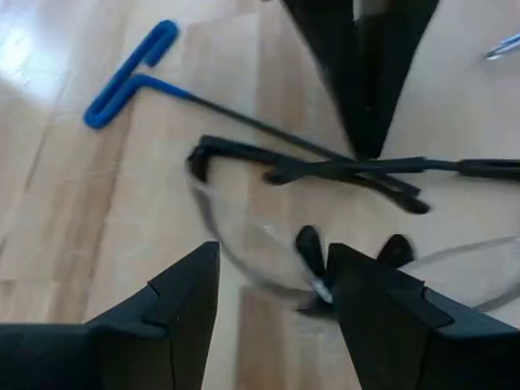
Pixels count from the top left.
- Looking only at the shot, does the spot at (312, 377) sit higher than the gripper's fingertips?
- No.
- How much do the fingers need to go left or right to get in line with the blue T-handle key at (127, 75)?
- Roughly 0.076 m to the left.
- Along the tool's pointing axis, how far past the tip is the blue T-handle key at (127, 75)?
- 0.116 m.
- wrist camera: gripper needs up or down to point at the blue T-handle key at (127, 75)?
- Shift up, then it points at the blue T-handle key at (127, 75).
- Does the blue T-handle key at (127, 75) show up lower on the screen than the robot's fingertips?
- No.
